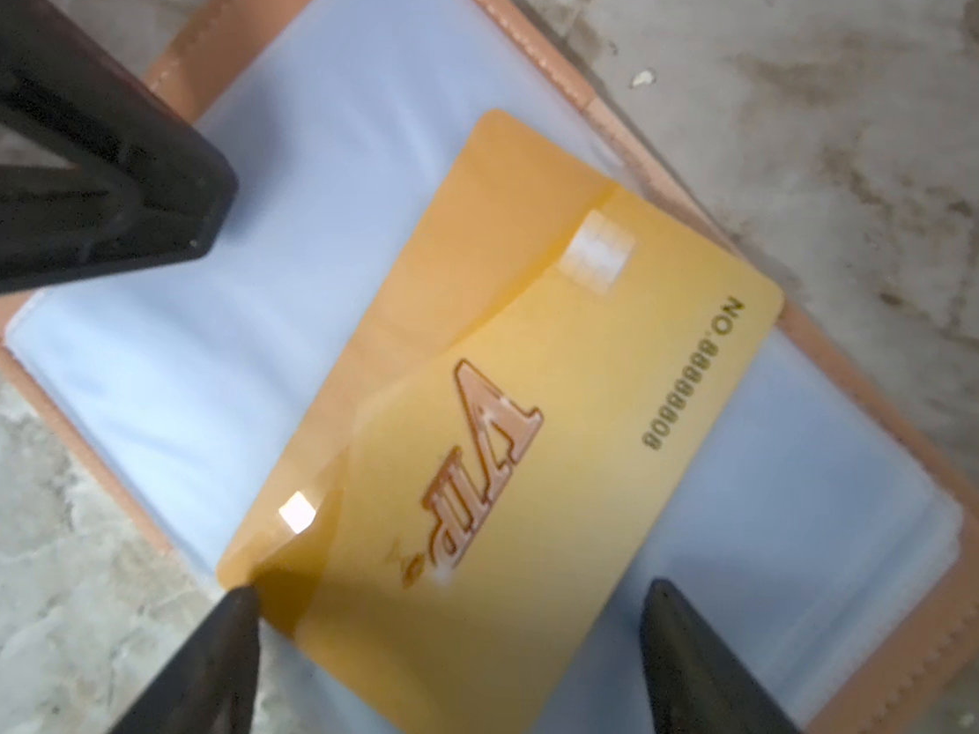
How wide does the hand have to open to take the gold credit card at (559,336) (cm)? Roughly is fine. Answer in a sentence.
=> I'd put it at 5 centimeters.
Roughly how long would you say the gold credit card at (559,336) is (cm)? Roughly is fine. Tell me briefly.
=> Maybe 8 centimeters.
